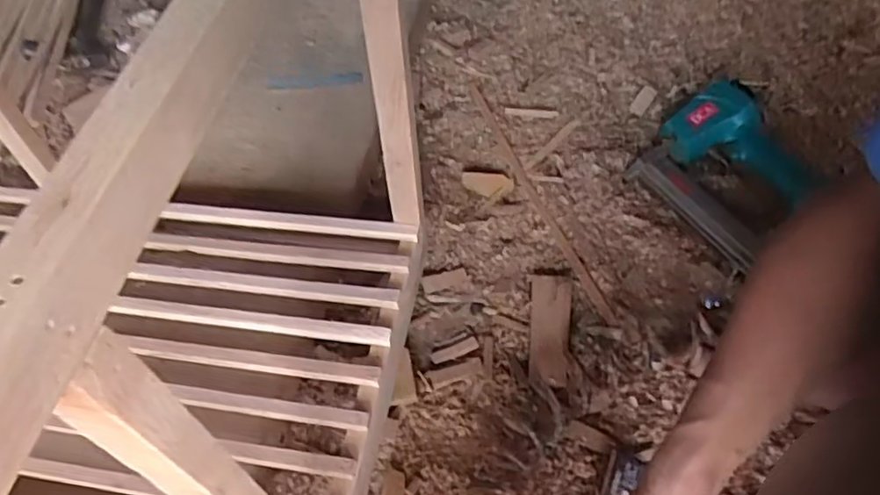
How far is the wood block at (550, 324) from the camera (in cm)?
61.9
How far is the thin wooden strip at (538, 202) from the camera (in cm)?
72.2
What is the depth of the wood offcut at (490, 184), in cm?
72.6
